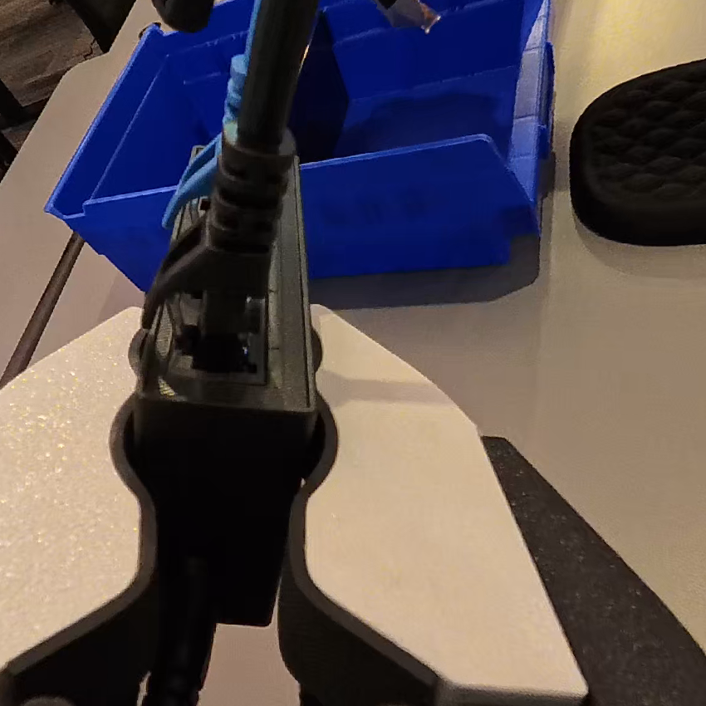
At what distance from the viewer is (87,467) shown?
3.22 inches

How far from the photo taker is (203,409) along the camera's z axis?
8.4 centimetres

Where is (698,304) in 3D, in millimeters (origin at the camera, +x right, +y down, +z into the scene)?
(156, -23, 359)

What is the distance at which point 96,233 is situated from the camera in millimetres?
426

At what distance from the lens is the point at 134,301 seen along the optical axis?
491mm

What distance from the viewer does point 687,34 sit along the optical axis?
0.472m

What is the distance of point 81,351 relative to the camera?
10.4 centimetres

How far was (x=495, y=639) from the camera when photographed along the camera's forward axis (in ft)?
0.234

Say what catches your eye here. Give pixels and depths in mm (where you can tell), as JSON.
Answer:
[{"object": "bin", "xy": [422, 217], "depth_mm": 373}, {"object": "blue cord", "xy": [245, 70]}, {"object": "black switch", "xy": [292, 251]}]

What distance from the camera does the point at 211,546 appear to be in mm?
98

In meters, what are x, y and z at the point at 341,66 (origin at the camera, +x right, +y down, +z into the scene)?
(-0.018, -0.220, 0.522)
